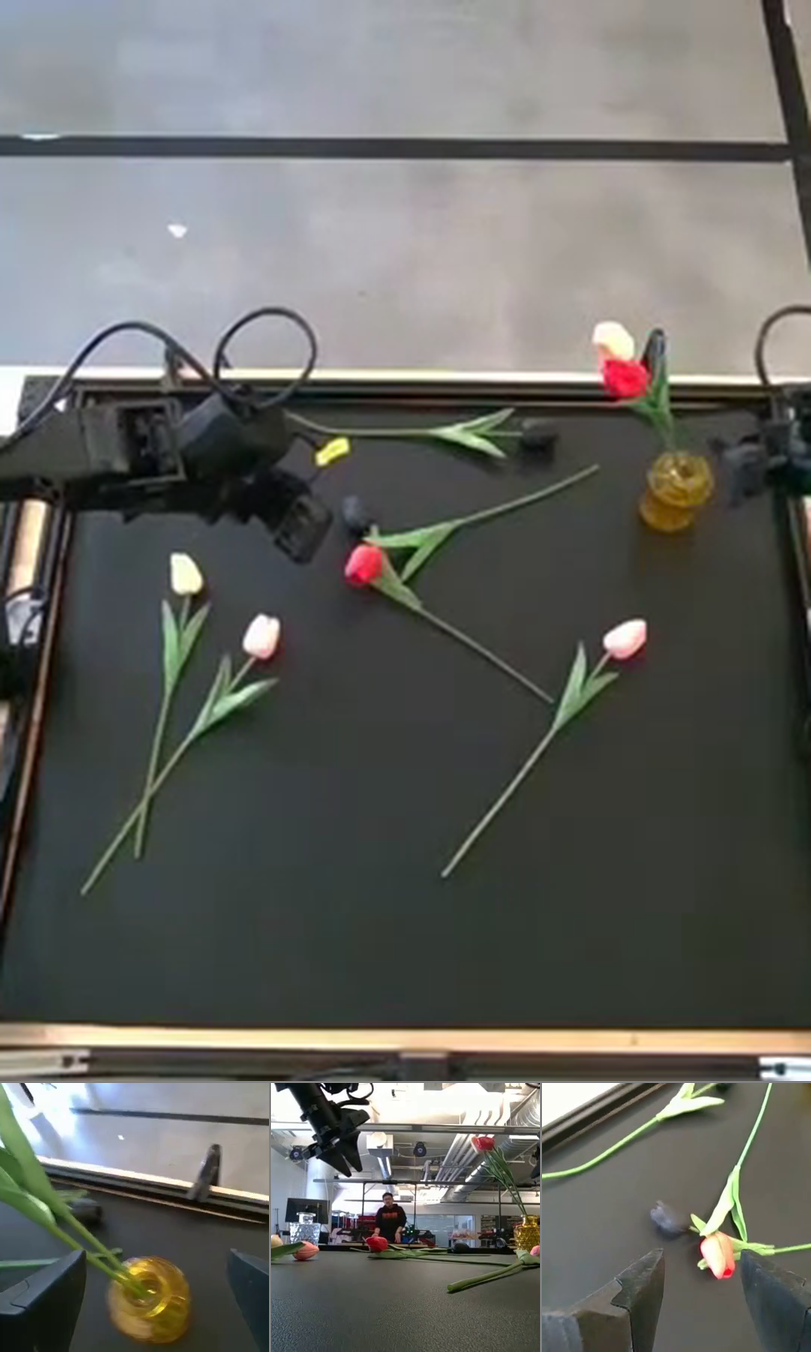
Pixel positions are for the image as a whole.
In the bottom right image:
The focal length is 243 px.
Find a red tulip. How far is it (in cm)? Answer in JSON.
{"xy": [718, 1255], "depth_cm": 25.2}
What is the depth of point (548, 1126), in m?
0.289
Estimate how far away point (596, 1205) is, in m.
0.288
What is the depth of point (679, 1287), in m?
0.274
